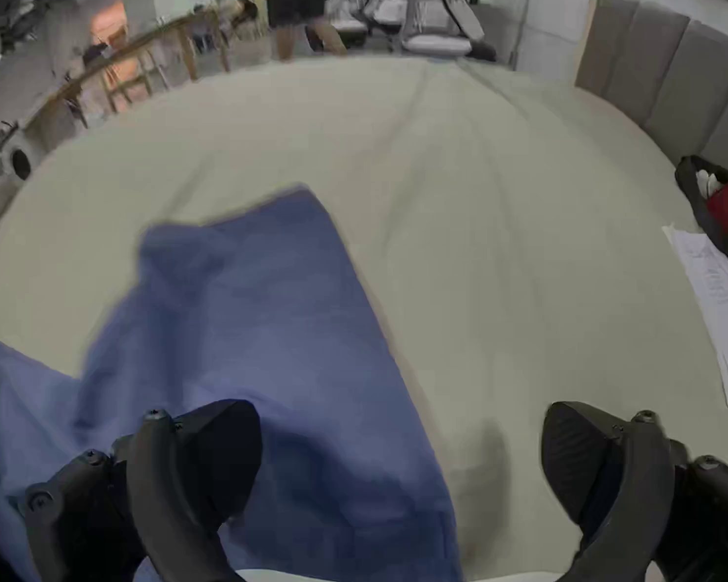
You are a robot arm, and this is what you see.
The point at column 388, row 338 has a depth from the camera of 5.6 inches.
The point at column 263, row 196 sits 8.3 inches from the camera.
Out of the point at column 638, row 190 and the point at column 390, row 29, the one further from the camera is the point at column 390, row 29.
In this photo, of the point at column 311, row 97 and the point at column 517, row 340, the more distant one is the point at column 311, row 97.
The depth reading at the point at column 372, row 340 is 5.5 inches.
